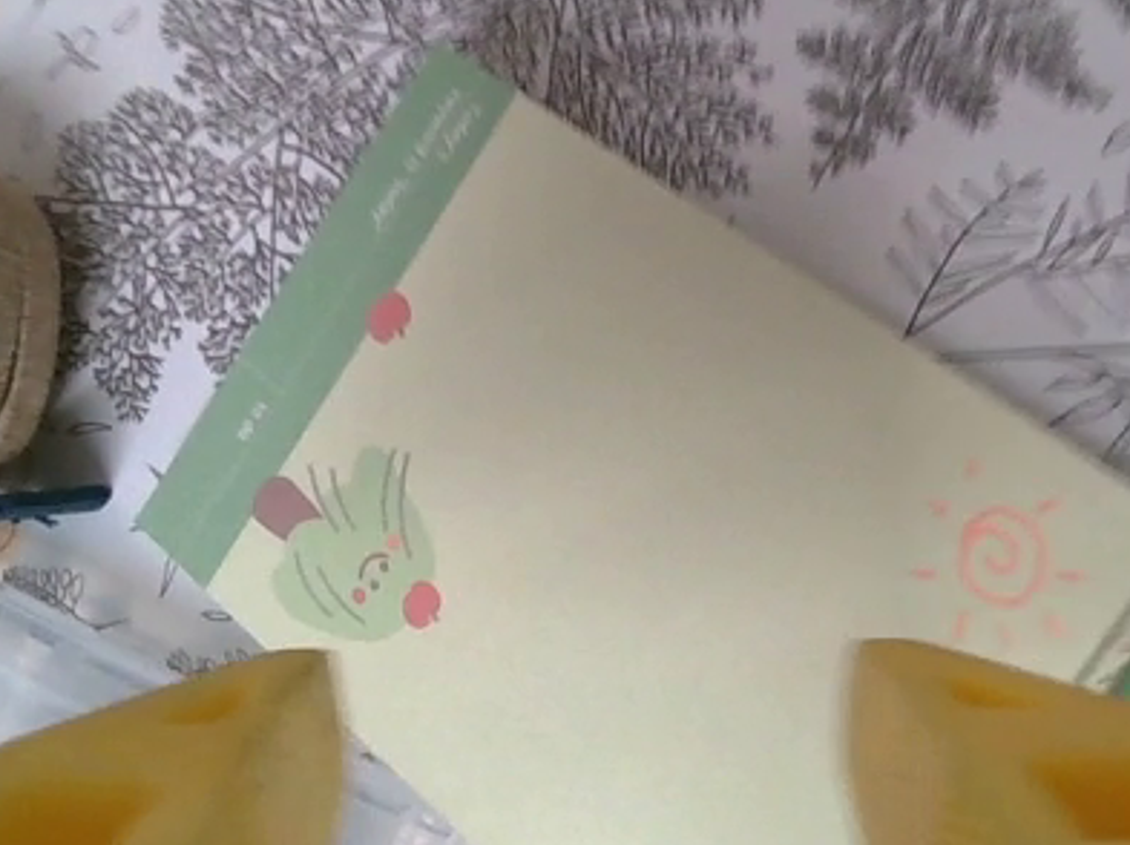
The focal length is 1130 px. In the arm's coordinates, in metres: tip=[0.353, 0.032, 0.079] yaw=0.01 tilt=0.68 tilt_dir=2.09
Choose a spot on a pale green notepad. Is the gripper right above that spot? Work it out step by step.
Pale green notepad: at (717, 501)
Spot straight below the gripper: (750, 599)
Error right in the picture ≈ -0.004 m
Error up in the picture ≈ 0.012 m
Picture right, in the arm's axes = (cos(yaw), sin(yaw)) = (cos(0.01), sin(0.01)) = (1.000, 0.010)
Picture up, in the arm's axes = (-sin(yaw), cos(yaw)) = (-0.010, 1.000)
Move = error right * picture right + error up * picture up = -0.004 * (1.000, 0.010) + 0.012 * (-0.010, 1.000) = (-0.004, 0.012) m
Target = tip + move = (0.353, 0.032) + (-0.004, 0.012) = (0.349, 0.044) m
Distance to move = sqrt((-0.004)^2 + 0.012^2) = 0.013 m
Lined up (within 0.02 m)? 0.013 < 0.02, so yes
